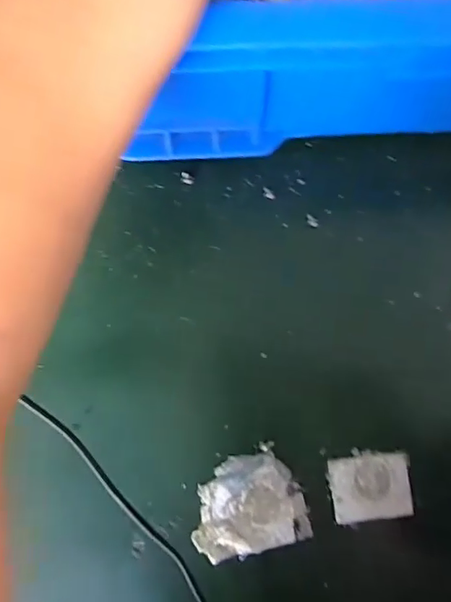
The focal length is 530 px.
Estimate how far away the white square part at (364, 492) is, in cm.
31.5
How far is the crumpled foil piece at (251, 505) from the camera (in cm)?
31.1
